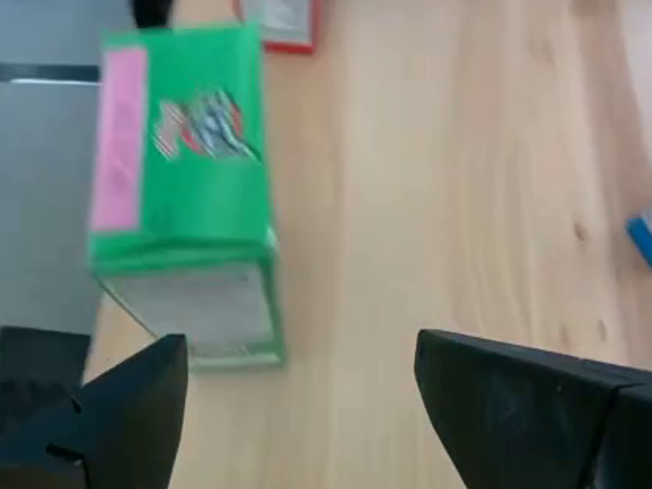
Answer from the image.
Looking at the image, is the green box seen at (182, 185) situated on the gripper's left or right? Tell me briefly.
My answer: left.
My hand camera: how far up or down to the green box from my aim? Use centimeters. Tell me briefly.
Around 3 cm up, I think.
